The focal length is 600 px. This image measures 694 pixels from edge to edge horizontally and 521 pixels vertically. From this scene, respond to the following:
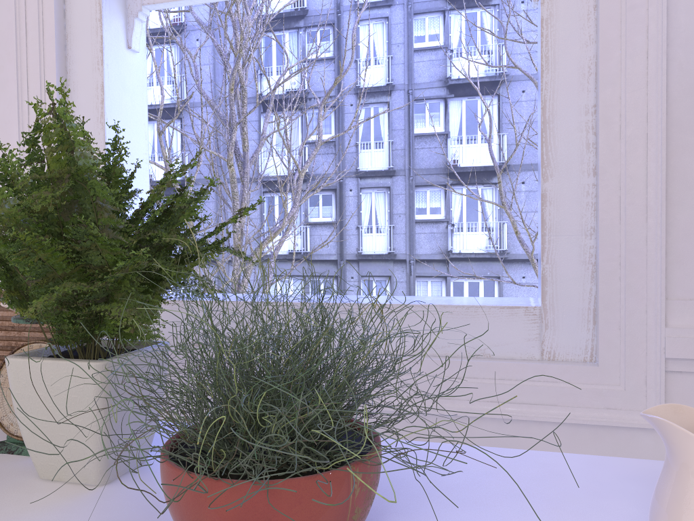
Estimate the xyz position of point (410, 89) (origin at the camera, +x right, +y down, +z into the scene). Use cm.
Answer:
(48, -130, 457)

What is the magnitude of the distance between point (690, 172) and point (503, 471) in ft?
2.17

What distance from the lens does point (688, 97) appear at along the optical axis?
1094 mm

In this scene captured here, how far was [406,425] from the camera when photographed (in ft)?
4.13

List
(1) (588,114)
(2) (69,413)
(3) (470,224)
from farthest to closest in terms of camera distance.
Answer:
(3) (470,224) > (1) (588,114) > (2) (69,413)

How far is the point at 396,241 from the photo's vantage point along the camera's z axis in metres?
4.65

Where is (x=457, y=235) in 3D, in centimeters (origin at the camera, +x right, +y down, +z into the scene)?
(83, -19, 452)

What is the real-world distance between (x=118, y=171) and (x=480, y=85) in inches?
158

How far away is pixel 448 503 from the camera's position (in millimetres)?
739

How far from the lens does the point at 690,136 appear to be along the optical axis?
1094 mm

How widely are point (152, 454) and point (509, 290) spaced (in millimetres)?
3809

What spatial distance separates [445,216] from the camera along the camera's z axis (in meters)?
4.54

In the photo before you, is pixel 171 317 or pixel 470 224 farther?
pixel 470 224

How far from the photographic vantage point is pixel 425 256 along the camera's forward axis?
4590mm

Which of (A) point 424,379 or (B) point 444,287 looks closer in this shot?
(A) point 424,379

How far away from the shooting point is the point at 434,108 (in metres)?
4.53

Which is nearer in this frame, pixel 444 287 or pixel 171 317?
pixel 171 317

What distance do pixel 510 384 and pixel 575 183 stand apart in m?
0.42

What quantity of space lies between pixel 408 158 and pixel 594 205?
3.49m

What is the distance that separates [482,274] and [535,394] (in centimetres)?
336

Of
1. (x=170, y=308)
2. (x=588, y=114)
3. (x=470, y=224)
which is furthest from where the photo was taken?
(x=470, y=224)

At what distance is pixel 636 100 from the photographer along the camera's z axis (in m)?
1.11

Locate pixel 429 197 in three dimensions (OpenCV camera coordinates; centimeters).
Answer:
(63, -48, 457)
